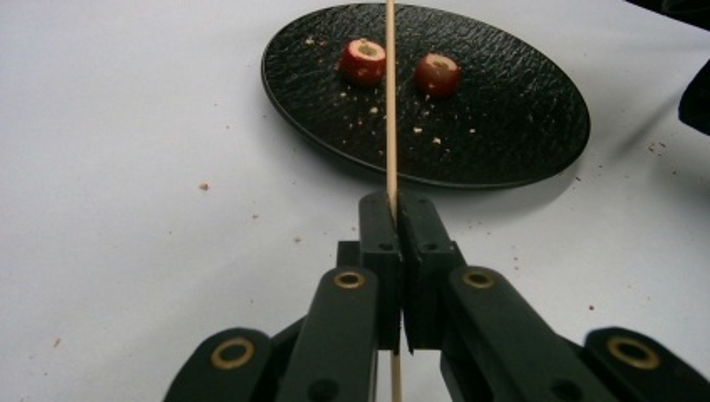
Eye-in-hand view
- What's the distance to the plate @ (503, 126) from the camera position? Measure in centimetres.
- 23 centimetres
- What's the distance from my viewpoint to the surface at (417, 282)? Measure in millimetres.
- 76 millimetres
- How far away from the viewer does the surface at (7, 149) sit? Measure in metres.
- 0.18 metres
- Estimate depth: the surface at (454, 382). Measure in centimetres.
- 7 centimetres
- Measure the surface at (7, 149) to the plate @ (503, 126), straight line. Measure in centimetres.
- 27 centimetres
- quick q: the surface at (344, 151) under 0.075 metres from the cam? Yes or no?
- no
